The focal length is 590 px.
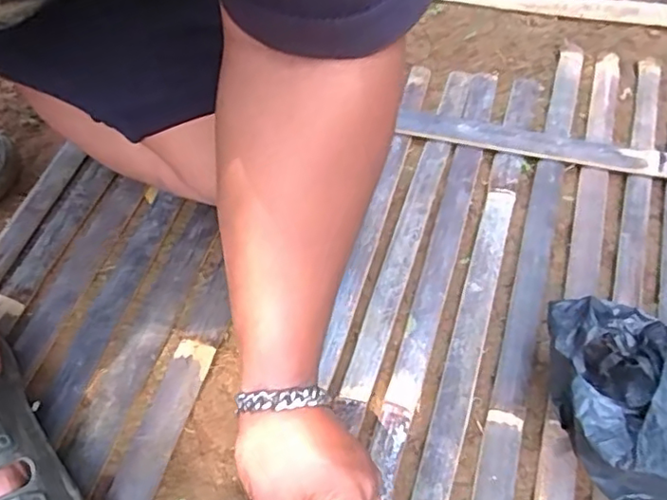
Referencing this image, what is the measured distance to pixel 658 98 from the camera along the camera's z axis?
673 mm

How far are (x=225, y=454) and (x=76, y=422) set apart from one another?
0.124 m

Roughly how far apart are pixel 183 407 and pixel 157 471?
0.054 m

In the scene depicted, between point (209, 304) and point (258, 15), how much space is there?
0.970 ft

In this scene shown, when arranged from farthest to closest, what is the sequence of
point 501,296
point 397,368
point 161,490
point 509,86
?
point 509,86, point 501,296, point 397,368, point 161,490

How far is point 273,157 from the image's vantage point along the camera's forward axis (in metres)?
0.315

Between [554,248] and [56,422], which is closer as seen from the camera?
[56,422]

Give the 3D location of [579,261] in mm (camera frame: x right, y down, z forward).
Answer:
(216, 13, 535)

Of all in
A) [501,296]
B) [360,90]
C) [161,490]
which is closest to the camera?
[360,90]

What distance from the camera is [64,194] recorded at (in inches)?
23.65

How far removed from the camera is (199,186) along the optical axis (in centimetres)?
50.0

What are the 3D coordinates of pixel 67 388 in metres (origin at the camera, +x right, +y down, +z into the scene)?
(-0.216, 0.113, 0.465)

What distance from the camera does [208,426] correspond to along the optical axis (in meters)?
0.454

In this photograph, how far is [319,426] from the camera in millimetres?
345

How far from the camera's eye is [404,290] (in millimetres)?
523

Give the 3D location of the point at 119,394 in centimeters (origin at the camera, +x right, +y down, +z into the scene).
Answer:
(-17.4, 11.8, 46.5)

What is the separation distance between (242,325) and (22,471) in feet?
0.586

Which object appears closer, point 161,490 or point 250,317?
point 250,317

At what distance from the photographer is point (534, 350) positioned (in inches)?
19.04

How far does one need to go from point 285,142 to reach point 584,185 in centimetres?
38.7

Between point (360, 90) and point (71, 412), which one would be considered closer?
point (360, 90)

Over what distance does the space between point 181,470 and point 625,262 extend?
41.5 cm

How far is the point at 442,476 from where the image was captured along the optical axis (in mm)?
414
